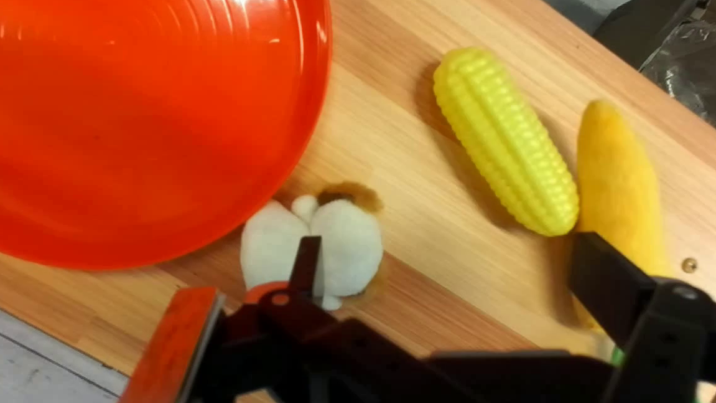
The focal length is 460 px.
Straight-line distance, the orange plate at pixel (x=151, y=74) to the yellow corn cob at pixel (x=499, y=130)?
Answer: It comes to 155 millimeters.
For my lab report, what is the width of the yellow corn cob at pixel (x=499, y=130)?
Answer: My estimate is 33 millimeters.
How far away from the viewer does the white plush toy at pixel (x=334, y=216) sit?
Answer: It's 196 millimeters away.
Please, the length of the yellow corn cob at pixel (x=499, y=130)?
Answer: About 97 millimeters.
